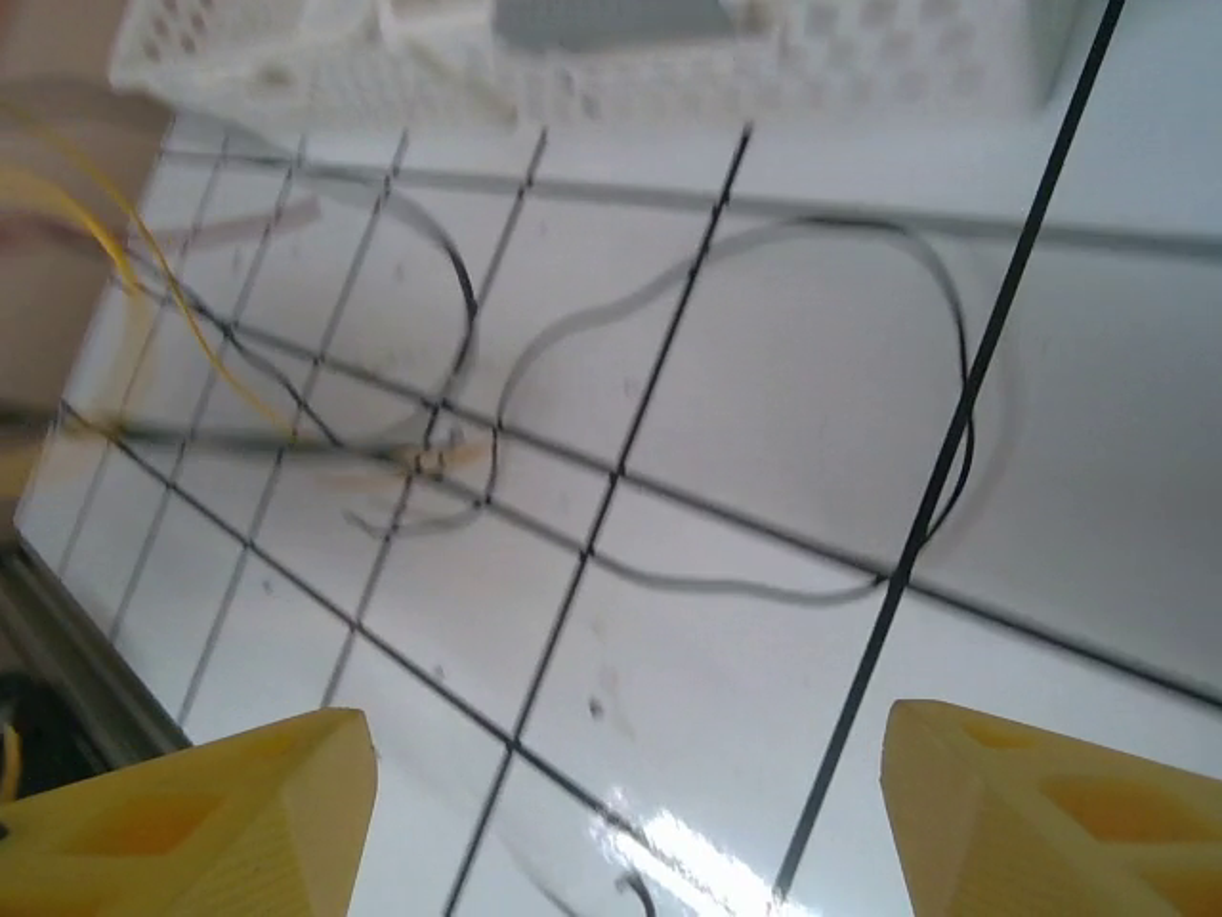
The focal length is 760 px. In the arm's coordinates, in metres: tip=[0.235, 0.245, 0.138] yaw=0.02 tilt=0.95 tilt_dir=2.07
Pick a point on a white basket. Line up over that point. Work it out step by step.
White basket: at (273, 65)
Going straight down, the gripper lands at: (901, 734)
Gap right in the image: about -0.194 m
Gap up in the image: about 0.269 m
Image right, in the arm's axes = (cos(yaw), sin(yaw)) = (cos(0.02), sin(0.02)) = (1.000, 0.020)
Image up, in the arm's axes = (-sin(yaw), cos(yaw)) = (-0.020, 1.000)
Move = gap right * image right + gap up * image up = -0.194 * (1.000, 0.020) + 0.269 * (-0.020, 1.000) = (-0.199, 0.265) m
Goal = tip + move = (0.235, 0.245) + (-0.199, 0.265) = (0.036, 0.510) m
Distance to move = sqrt((-0.199)^2 + 0.265^2) = 0.331 m
Lined up already (within 0.02 m)? 0.331 >= 0.02, so no
